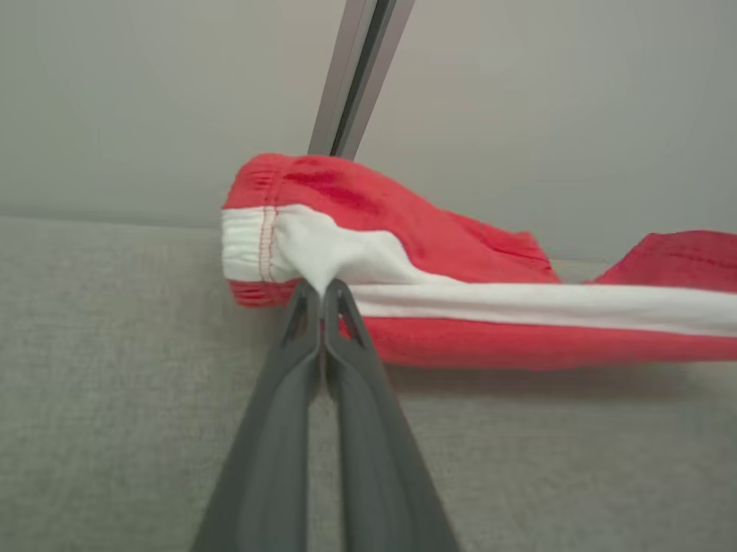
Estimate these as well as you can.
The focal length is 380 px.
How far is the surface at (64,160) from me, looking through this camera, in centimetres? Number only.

40.2

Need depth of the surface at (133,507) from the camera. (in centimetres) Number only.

11.6

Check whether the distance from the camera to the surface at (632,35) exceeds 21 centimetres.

Yes.

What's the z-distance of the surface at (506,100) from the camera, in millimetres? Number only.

440

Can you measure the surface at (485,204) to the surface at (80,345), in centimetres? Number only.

51.8

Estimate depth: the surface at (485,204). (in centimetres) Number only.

55.5

